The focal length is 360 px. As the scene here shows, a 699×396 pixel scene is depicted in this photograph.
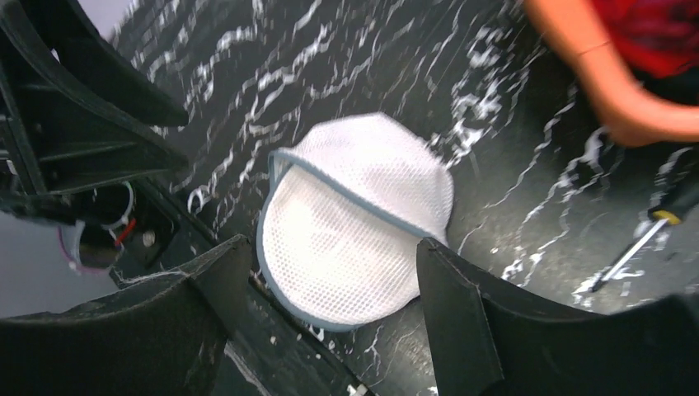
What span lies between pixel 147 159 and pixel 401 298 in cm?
21.3

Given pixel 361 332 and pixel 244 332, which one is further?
pixel 244 332

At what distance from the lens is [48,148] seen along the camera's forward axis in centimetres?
19.6

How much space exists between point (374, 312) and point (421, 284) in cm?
16.9

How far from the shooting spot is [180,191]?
45.2cm

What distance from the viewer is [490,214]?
1.030 ft

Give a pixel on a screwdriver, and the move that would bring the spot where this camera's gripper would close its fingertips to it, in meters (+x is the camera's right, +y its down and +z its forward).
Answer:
(635, 247), offset (0.225, 0.018, 0.120)

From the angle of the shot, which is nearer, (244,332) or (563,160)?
(563,160)

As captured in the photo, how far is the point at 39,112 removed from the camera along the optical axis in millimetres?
186

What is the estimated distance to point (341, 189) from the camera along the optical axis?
0.272 meters

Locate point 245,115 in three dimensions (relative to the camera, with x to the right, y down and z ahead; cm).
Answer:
(-13.1, -10.8, 44.5)

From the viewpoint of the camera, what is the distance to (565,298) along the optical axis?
10.96 inches

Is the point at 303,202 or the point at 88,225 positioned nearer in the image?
the point at 303,202

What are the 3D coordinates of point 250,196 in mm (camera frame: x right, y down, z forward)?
(-115, -6, 411)

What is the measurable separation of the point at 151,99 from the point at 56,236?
1.303 feet

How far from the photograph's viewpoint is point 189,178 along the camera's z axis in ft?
1.484

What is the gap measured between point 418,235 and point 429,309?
0.153m

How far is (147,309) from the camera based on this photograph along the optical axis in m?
0.073

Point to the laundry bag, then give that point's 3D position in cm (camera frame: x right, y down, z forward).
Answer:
(354,223), at (0.4, 2.0, 32.4)
